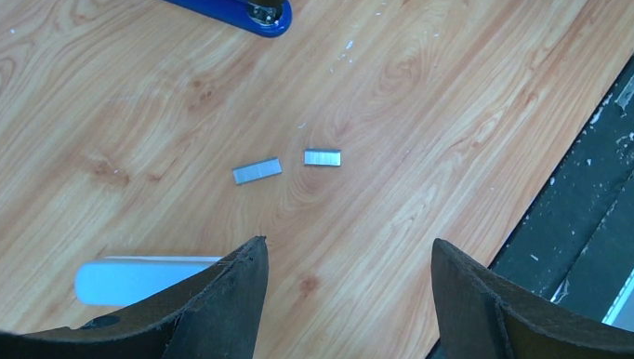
**Question:** Compute the norm of the vector from point (173, 164) to point (576, 61).
A. 70.9 cm
B. 36.9 cm
**Answer:** B. 36.9 cm

**Question:** How far apart are point (3, 0) and point (165, 14) in real space, point to point?
A. 36.1 cm
B. 66.6 cm
C. 19.6 cm
D. 10.6 cm
**Answer:** D. 10.6 cm

**Question:** What's the distance to point (576, 61) from the camera position?
A. 93.1 cm
B. 36.3 cm
C. 58.1 cm
D. 149.2 cm
**Answer:** B. 36.3 cm

**Question:** What's the depth of point (3, 0) in this frame?
A. 30.9 cm
B. 17.4 cm
**Answer:** A. 30.9 cm

**Question:** What is the distance between point (433, 329) and point (80, 50), measured point to point?
A. 19.3 cm
B. 34.7 cm
**Answer:** B. 34.7 cm

